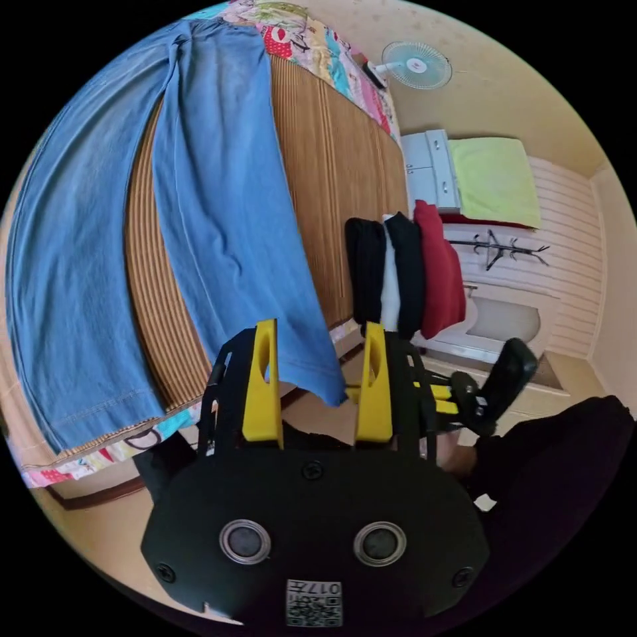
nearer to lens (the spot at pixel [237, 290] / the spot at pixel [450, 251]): spot at pixel [237, 290]
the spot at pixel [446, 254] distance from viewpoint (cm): 37.3
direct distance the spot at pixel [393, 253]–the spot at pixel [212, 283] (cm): 39.5
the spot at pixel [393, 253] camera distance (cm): 41.4
